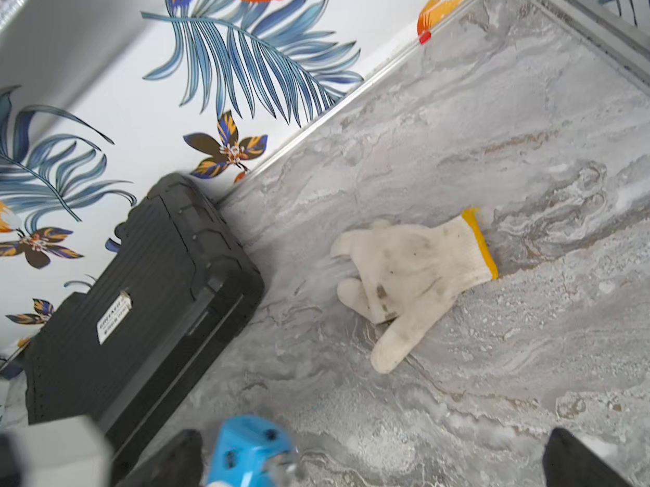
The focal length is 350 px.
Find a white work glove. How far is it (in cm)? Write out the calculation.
Pixel: (410, 276)
Edge pixels: (349, 308), (493, 258)
Size in pixels = √((493 - 349)² + (308 - 258)²) = 152 px
True size ≈ 16.3 cm
Distance from the camera = focal length × true size / size in pixels = 350 × 16.3 / 152 = 37.5 cm
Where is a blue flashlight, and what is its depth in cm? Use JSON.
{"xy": [237, 481], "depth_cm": 18.6}
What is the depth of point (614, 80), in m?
0.355
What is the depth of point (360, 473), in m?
0.328
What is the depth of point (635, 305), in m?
0.280
